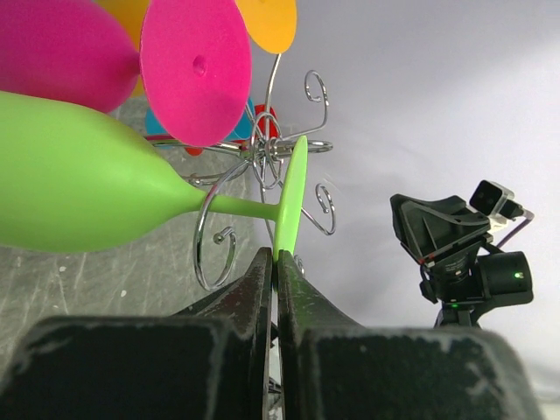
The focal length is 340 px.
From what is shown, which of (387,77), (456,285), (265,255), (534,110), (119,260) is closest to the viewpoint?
(265,255)

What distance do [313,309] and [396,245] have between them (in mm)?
762

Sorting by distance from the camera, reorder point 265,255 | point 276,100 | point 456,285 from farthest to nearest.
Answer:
1. point 276,100
2. point 456,285
3. point 265,255

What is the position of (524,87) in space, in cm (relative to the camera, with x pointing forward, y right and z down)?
(67.0, 48.7, -24.9)

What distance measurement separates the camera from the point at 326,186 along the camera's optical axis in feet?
2.79

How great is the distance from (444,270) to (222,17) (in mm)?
418

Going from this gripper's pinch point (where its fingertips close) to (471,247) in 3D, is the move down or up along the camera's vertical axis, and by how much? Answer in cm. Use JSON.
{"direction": "down", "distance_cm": 2.6}

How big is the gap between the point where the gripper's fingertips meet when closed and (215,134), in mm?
71

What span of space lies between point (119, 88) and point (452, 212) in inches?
16.36

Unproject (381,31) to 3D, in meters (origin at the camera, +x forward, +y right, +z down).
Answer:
(0.763, 0.232, -0.409)

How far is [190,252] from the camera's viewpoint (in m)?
0.66

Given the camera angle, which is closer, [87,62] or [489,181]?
[87,62]

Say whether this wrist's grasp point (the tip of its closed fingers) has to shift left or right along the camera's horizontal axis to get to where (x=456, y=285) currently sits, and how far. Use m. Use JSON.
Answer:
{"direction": "right", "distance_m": 0.244}

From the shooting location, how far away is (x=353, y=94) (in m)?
0.80

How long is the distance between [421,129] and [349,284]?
0.40m

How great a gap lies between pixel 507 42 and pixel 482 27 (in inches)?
2.28

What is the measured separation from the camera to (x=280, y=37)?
9.13 inches

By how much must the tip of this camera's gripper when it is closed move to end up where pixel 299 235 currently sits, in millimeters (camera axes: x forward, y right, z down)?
(742, 52, 42)

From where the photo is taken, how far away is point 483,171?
28.12 inches

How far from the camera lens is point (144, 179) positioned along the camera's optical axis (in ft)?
0.52

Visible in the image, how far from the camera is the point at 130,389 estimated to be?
0.03 meters

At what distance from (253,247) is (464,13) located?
0.70 m

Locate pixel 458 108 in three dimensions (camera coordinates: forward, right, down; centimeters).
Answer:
(71.9, 38.1, -22.1)

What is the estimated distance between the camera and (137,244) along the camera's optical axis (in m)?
0.54

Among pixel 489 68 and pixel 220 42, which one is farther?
pixel 489 68

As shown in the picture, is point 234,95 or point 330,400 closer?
point 330,400

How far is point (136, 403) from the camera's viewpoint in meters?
0.03
